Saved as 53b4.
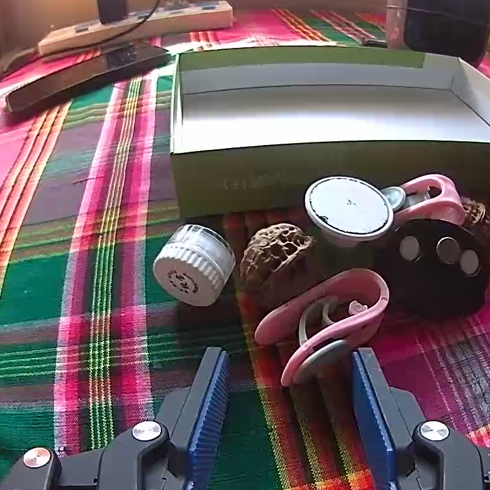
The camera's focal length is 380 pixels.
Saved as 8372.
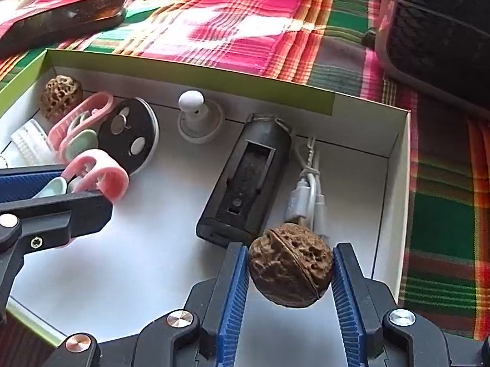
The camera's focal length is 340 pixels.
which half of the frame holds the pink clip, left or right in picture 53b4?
right

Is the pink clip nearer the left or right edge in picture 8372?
left

